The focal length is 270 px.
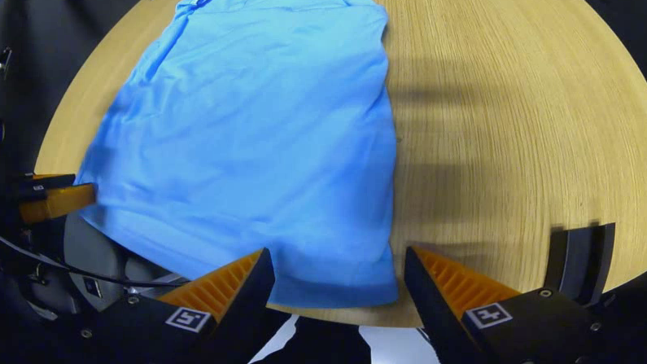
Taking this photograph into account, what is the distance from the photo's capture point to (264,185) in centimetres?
17.2

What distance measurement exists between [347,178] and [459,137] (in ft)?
0.27

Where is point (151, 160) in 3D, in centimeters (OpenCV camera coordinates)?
(-15.8, -1.6, 20.1)

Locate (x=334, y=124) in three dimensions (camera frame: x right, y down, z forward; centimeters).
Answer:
(0.7, -4.4, 17.2)

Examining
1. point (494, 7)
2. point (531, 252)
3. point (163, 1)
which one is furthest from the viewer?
point (163, 1)

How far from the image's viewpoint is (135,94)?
0.770 feet

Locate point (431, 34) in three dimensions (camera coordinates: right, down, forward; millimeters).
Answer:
(98, -146, 183)

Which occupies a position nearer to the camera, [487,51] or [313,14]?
[487,51]

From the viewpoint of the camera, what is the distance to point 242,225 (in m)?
0.17

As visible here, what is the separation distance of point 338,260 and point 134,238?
0.18 metres

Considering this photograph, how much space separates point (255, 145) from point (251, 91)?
57 mm

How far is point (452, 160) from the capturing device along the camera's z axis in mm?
152

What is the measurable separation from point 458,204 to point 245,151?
151 millimetres

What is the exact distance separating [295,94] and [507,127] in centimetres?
16.2

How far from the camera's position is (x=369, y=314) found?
14.4cm

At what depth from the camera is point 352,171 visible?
0.16 m

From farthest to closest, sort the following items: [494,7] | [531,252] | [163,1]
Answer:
[163,1] → [494,7] → [531,252]

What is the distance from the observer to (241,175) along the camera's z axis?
178mm

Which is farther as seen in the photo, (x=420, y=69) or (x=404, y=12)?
(x=404, y=12)

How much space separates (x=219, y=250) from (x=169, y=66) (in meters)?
0.24

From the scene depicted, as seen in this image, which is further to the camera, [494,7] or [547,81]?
[494,7]

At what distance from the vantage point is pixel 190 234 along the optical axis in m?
0.17

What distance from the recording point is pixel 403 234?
149 millimetres
